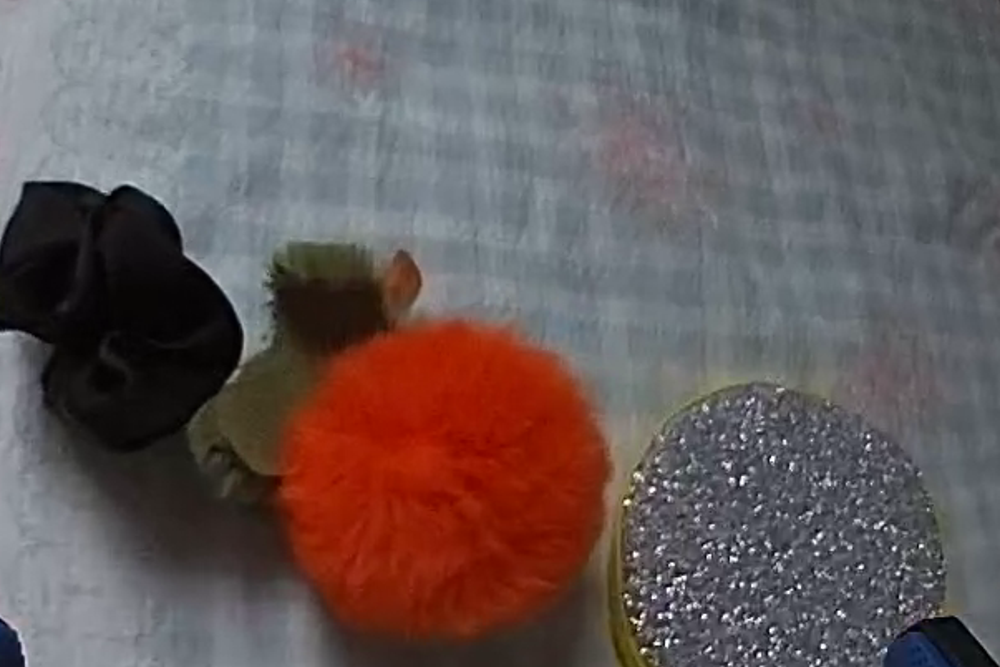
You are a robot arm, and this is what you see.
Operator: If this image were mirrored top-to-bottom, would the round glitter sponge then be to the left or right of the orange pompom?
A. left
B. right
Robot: B.
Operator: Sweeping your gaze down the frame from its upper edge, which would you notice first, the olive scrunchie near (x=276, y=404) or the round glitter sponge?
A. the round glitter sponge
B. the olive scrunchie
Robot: B.
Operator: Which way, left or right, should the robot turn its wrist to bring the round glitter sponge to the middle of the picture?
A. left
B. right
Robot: B.
